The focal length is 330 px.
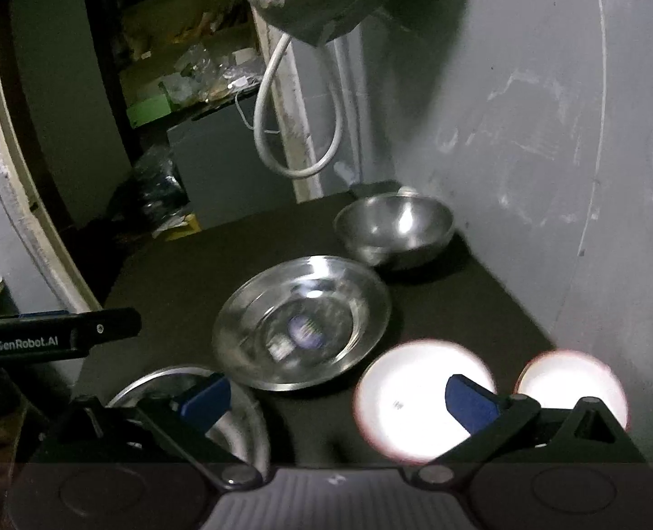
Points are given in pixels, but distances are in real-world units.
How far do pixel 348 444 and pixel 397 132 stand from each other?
0.427 metres

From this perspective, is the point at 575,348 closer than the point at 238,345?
Yes

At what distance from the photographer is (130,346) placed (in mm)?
329

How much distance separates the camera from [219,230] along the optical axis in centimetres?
51.0

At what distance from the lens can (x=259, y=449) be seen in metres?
0.182

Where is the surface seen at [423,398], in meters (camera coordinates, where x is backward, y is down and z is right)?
(-0.213, 0.092, 0.067)

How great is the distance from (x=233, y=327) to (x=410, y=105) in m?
0.346

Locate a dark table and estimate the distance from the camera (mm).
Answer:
(174, 270), 441 mm

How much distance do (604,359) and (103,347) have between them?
0.506m

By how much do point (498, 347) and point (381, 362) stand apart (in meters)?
0.110

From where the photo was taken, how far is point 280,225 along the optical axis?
0.482 metres

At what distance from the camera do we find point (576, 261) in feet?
0.645

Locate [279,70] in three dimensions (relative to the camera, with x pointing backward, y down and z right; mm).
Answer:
(-639, -425, -103)

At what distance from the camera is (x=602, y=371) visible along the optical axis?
163 mm

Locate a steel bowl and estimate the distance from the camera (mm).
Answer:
(395,234), 368 mm

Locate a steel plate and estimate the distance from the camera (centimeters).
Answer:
(301,321), 31.4 centimeters

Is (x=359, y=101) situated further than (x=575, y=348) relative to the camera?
Yes

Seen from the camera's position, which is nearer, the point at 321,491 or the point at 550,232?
the point at 321,491

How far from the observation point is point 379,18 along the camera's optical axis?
1.238ft

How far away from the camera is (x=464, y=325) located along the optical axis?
274 millimetres
